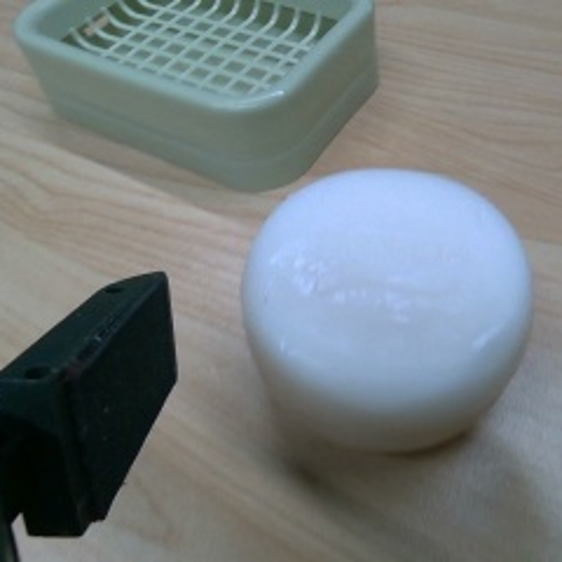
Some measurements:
How far away from the viewer does the pale green soap dish sit?

7.5 inches

the round white soap bar broader than 3 inches

no

Quick one: depth of the round white soap bar?

4.2 inches

